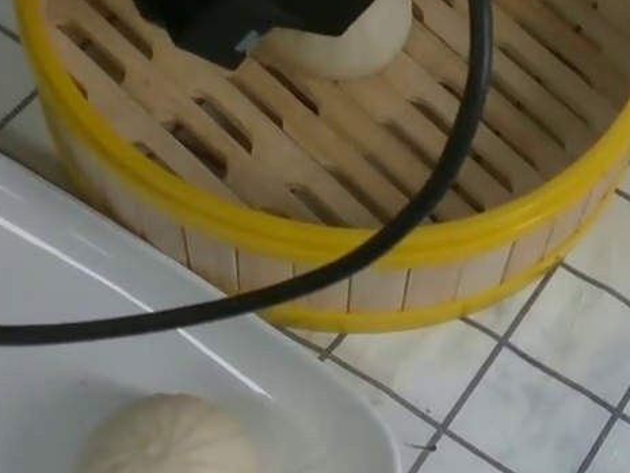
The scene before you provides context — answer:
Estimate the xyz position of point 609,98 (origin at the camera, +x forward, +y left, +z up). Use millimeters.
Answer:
(445, -107, 52)

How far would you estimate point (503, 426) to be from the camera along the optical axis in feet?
1.363

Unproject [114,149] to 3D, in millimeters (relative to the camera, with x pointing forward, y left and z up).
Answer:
(395, 60, 26)

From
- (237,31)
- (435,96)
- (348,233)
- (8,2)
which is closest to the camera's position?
(237,31)

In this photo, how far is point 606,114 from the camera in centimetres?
44.1

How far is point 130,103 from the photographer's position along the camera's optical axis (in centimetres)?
44.6

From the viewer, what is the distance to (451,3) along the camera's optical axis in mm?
469

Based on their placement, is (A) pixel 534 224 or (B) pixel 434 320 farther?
(B) pixel 434 320

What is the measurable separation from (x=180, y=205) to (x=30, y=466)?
96 mm

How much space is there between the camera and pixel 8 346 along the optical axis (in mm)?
425

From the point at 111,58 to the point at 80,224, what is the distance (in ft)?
0.210

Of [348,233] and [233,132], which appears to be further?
[233,132]

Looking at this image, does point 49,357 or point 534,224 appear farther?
point 49,357

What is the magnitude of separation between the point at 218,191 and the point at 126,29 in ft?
0.253

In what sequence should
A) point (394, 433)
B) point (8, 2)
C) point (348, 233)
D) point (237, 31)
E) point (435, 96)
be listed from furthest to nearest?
point (8, 2) → point (435, 96) → point (394, 433) → point (348, 233) → point (237, 31)

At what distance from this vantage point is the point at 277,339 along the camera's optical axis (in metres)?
0.407

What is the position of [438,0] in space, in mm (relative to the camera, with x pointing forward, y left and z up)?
(467, -46, 89)

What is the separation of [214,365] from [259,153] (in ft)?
0.246

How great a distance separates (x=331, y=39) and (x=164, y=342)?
0.115m

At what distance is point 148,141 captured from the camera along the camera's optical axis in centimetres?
43.8

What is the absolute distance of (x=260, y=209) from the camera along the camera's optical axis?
42.7cm

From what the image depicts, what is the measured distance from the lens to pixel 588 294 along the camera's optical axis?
438mm

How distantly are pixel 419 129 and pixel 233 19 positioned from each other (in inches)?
5.07
